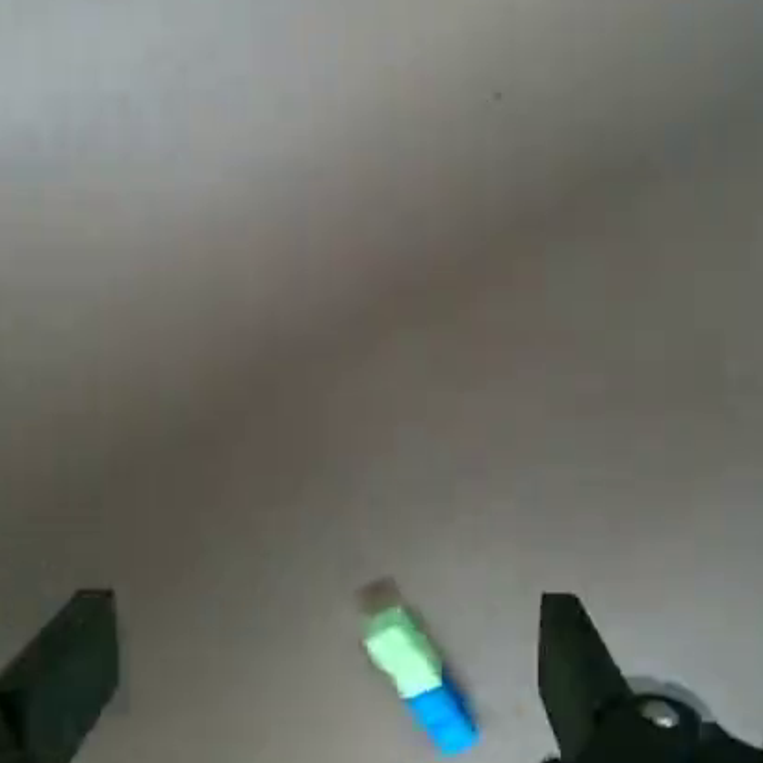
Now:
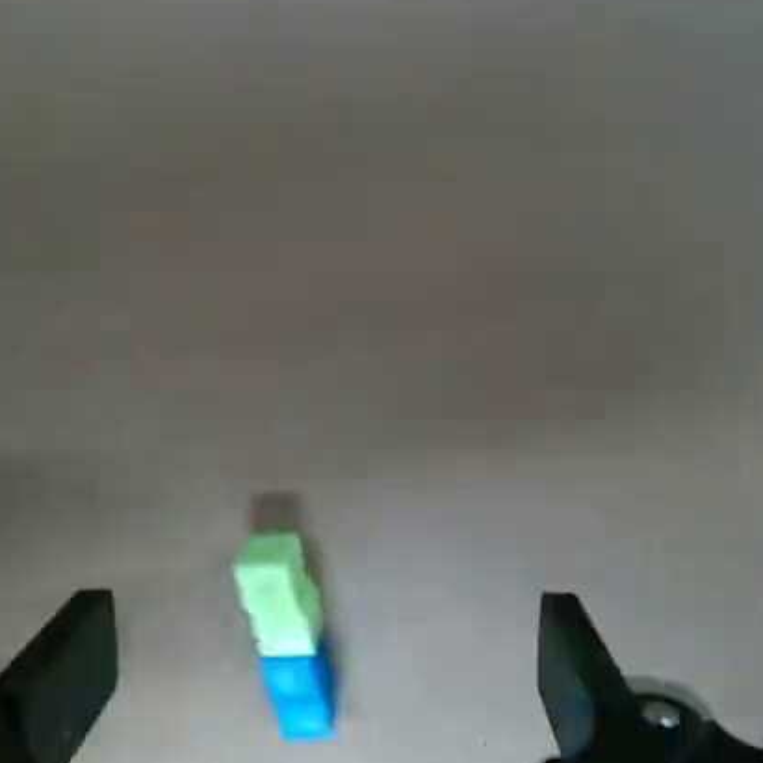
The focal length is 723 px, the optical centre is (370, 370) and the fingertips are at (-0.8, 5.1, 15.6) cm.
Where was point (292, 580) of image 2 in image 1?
[408, 638]
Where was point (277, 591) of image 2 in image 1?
[400, 648]
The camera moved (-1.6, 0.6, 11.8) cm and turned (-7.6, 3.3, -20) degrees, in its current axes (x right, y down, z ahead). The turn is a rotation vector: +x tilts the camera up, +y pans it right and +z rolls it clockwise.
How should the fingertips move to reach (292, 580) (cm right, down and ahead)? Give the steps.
In image 1: (408, 638)
Lens distortion: small
Without the rotation = (408, 638) rotated by (7.6, -3.3, 20) degrees = (292, 526)
Disparity in y = 526 - 580 = -54 px
Pixels from centre = 526 - 370 = 156 px
Depth = (focal length * move down - pixels from centre * move ahead) / disparity = (723 * 0.6 - 156 * 11.8) / (-54) = (433.8 - 1840.8) / (-54) = -1407 / (-54) = 26.1 cm
Right of the camera = (x - centre x) * depth / focal length = (292 - 370) * 26.1 / 723 = -2.8 cm
Down from the camera = (y - centre y) * depth / focal length = (580 - 370) * 26.1 / 723 = 7.6 cm
From the fingertips = (right, down, depth) - fingertips = (-2.8, 7.6, 26.1) - (-0.8, 5.1, 15.6) = (-2.0, 2.5, 10.5) cm
Between the fingers? no
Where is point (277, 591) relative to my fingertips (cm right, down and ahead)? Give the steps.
In image 1: (400, 648)
Lens distortion: small
Without the rotation = (400, 648) rotated by (7.6, -3.3, 20) degrees = (282, 532)
Disparity in y = 532 - 591 = -59 px
Pixels from centre = 532 - 370 = 162 px
Depth = (focal length * move down - pixels from centre * move ahead) / disparity = (723 * 0.6 - 162 * 11.8) / (-59) = (433.8 - 1911.6) / (-59) = -1477.8 / (-59) = 25.0 cm
Right of the camera = (x - centre x) * depth / focal length = (277 - 370) * 25.0 / 723 = -3.2 cm
Down from the camera = (y - centre y) * depth / focal length = (591 - 370) * 25.0 / 723 = 7.6 cm
From the fingertips = (right, down, depth) - fingertips = (-3.2, 7.6, 25.0) - (-0.8, 5.1, 15.6) = (-2.4, 2.5, 9.4) cm
Between the fingers? no
